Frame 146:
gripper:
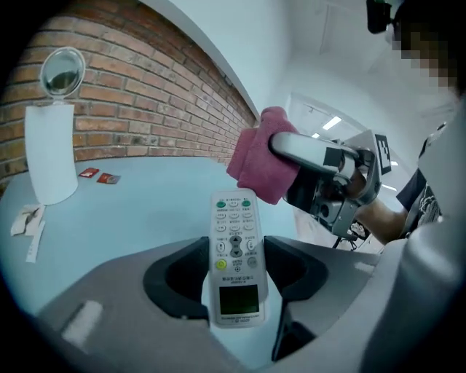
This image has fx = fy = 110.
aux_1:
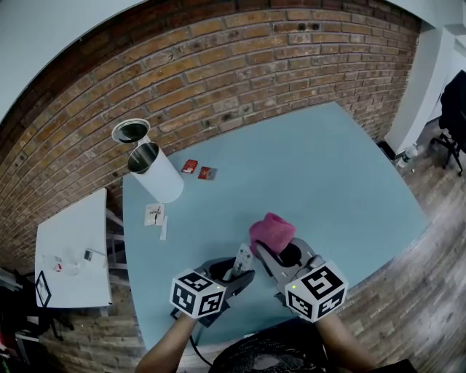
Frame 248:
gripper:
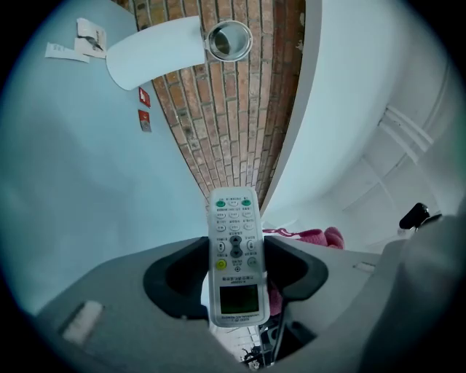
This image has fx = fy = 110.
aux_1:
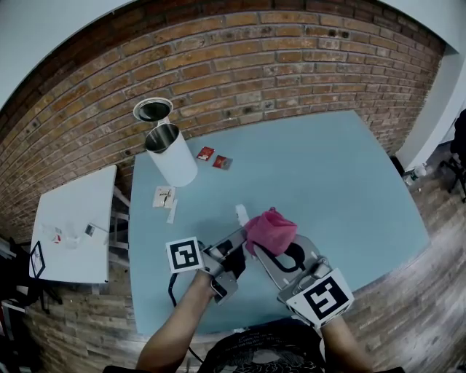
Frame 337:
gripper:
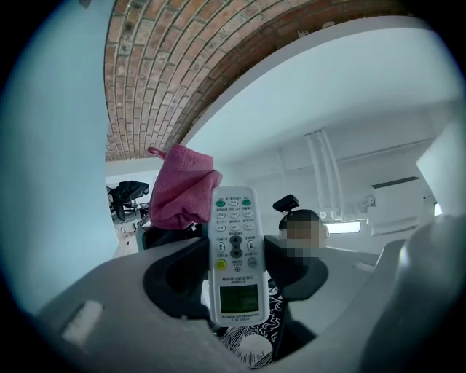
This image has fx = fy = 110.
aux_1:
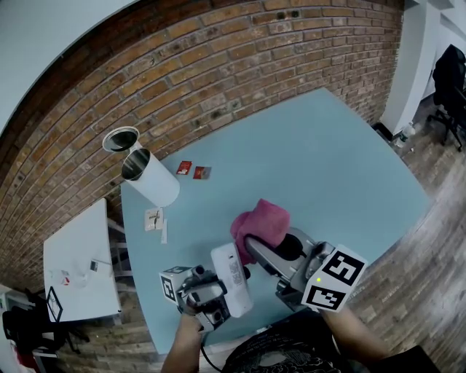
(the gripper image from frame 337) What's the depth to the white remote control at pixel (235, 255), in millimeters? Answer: Approximately 78 millimetres.
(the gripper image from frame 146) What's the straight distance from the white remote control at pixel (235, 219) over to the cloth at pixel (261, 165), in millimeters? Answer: ~56 millimetres
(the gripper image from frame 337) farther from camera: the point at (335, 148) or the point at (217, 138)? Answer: Farther: the point at (335, 148)
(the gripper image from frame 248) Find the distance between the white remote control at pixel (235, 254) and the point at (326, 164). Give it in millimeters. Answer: roughly 1320 millimetres
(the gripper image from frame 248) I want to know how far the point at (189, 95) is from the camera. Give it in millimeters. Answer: Looks like 379 millimetres.
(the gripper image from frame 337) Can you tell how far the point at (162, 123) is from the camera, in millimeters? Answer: 740 millimetres, roughly.
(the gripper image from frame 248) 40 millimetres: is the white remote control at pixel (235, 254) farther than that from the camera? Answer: Yep.
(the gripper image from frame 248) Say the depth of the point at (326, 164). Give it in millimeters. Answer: That's 957 millimetres.
